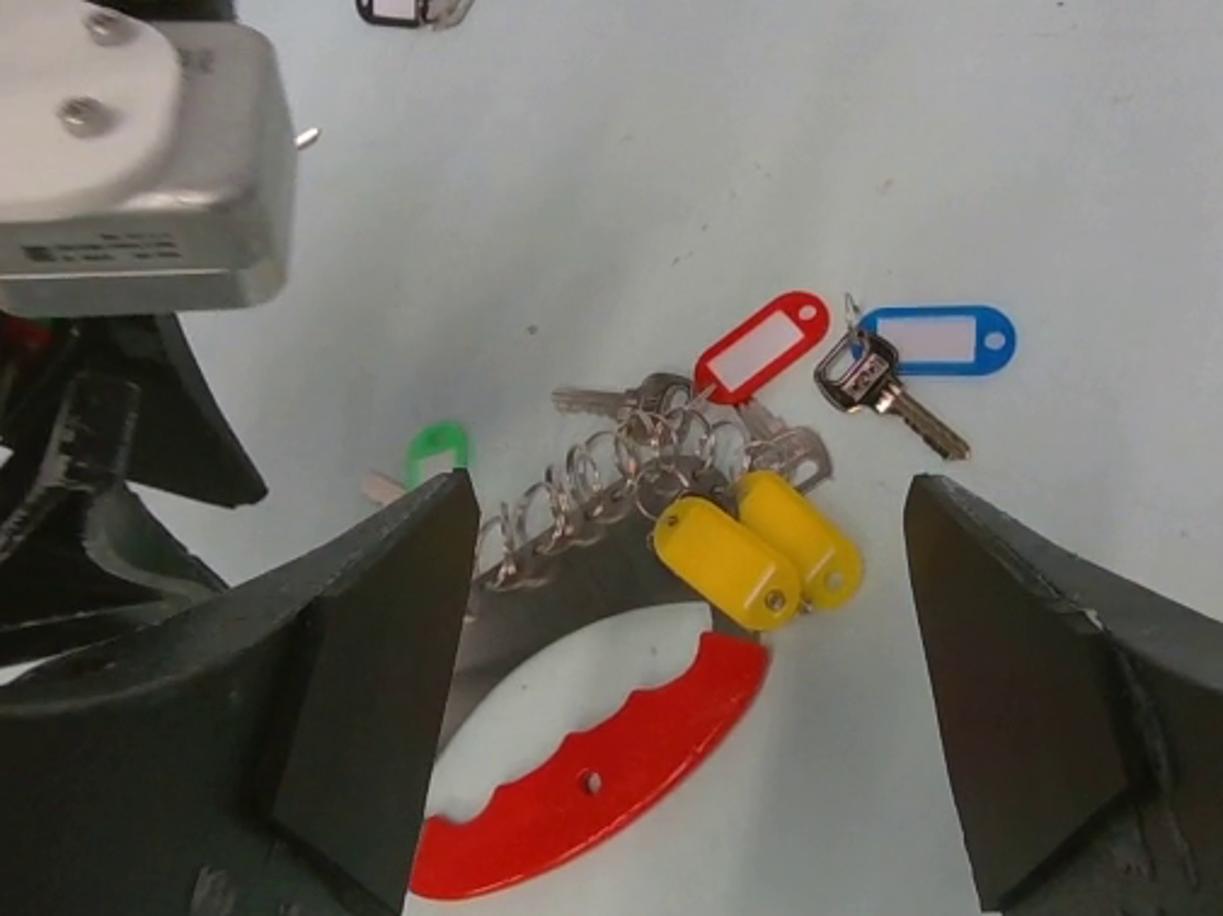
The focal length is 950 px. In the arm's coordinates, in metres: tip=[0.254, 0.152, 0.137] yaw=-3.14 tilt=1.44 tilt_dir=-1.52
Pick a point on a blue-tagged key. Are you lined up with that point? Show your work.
Blue-tagged key: at (940, 338)
Where the gripper would land if lowered vertically: (855, 686)
Error right in the picture ≈ 0.036 m
Error up in the picture ≈ 0.099 m
Picture right, in the arm's axes = (cos(yaw), sin(yaw)) = (cos(-3.14), sin(-3.14)) = (-1.000, -0.002)
Picture up, in the arm's axes = (-sin(yaw), cos(yaw)) = (0.002, -1.000)
Move = error right * picture right + error up * picture up = 0.036 * (-1.000, -0.002) + 0.099 * (0.002, -1.000) = (-0.036, -0.099) m
Target = tip + move = (0.254, 0.152) + (-0.036, -0.099) = (0.218, 0.053) m
Distance to move = sqrt((-0.036)^2 + (-0.099)^2) = 0.105 m
Lined up (within 0.02 m)? 0.105 >= 0.02, so no
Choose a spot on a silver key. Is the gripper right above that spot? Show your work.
Silver key: at (870, 386)
Where the gripper would land if lowered vertically: (855, 686)
Error right in the picture ≈ 0.014 m
Error up in the picture ≈ 0.086 m
Picture right, in the arm's axes = (cos(yaw), sin(yaw)) = (cos(-3.14), sin(-3.14)) = (-1.000, -0.002)
Picture up, in the arm's axes = (-sin(yaw), cos(yaw)) = (0.002, -1.000)
Move = error right * picture right + error up * picture up = 0.014 * (-1.000, -0.002) + 0.086 * (0.002, -1.000) = (-0.014, -0.086) m
Target = tip + move = (0.254, 0.152) + (-0.014, -0.086) = (0.240, 0.066) m
Distance to move = sqrt((-0.014)^2 + (-0.086)^2) = 0.087 m
Lined up (within 0.02 m)? 0.087 >= 0.02, so no
